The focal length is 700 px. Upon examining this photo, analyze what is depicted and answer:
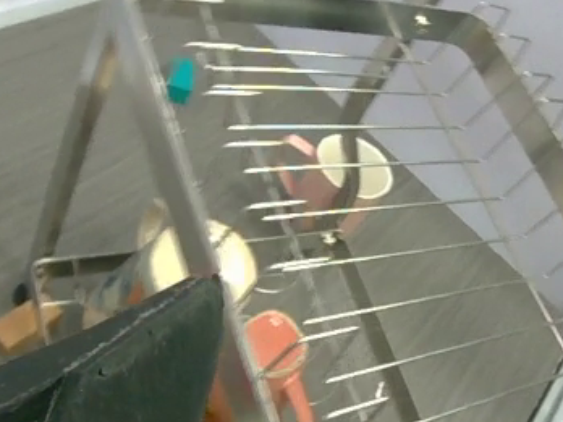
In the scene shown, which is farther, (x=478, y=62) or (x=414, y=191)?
(x=414, y=191)

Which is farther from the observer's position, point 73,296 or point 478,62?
point 73,296

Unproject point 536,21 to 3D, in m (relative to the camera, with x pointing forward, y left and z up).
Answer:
(0.756, -0.289, 0.217)

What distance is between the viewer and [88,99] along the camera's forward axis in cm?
44.4

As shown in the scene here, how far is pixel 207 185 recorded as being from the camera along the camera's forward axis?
78.9cm

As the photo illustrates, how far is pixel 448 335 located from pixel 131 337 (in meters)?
0.716

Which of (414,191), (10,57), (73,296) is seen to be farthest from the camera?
(414,191)

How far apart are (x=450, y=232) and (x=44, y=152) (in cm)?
47.4

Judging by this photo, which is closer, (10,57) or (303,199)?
(303,199)

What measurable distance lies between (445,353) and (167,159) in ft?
1.769

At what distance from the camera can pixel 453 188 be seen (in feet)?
3.010

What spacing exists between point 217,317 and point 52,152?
0.632 meters

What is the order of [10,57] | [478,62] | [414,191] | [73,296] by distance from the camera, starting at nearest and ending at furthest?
[478,62]
[73,296]
[10,57]
[414,191]

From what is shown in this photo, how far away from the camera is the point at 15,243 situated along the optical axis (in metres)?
0.675

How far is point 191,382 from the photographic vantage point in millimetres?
138

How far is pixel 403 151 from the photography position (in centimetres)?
94.9

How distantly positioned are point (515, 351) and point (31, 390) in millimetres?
792

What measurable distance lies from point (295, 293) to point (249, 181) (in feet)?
0.479

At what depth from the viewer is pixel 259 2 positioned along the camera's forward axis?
42.1 cm

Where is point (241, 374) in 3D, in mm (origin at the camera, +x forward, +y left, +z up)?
(266, 13, -60)

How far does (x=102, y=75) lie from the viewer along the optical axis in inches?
16.64

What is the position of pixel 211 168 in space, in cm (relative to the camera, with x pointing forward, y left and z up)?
(80.2, 7.2, 4.6)

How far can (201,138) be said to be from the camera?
32.56 inches
